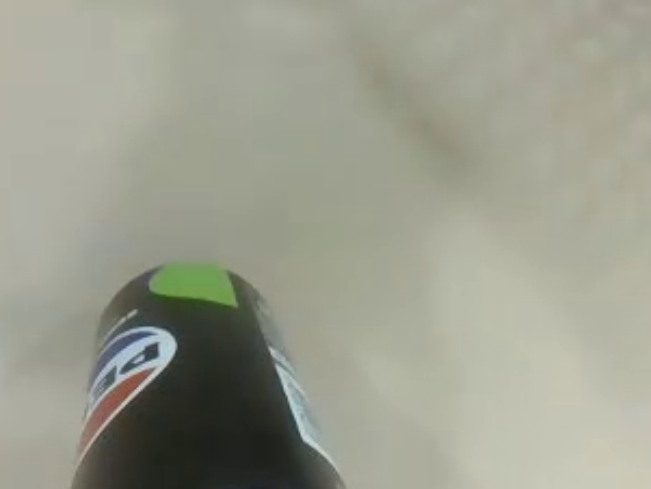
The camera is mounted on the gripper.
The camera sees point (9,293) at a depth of 24.5 cm.
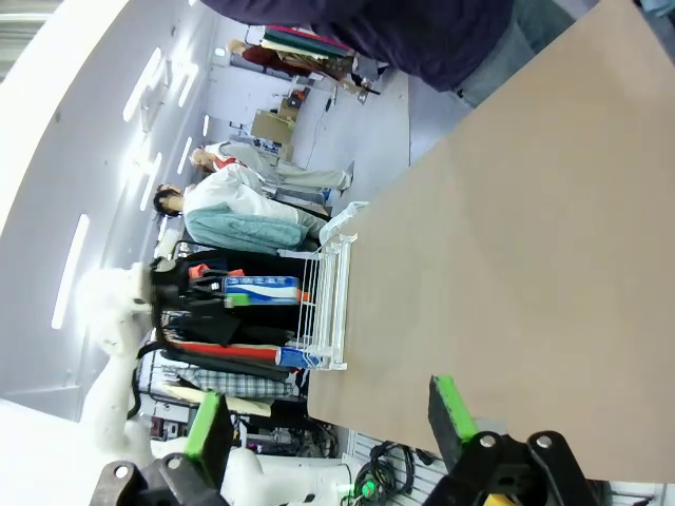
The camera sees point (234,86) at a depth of 520.0 cm.
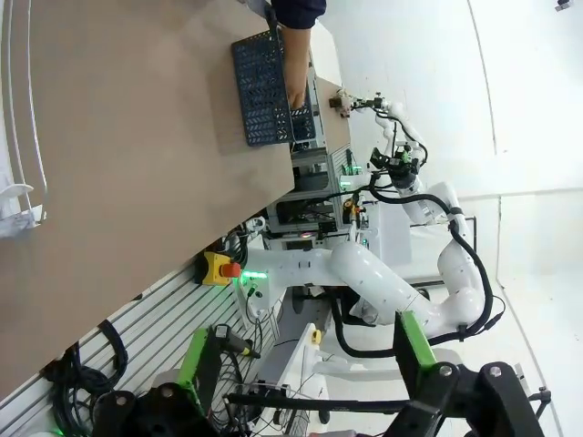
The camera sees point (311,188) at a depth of 288.9 cm.
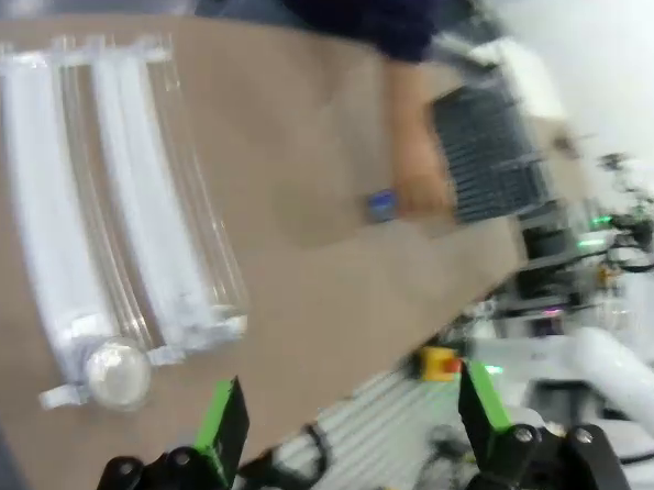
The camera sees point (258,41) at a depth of 58.4 cm.
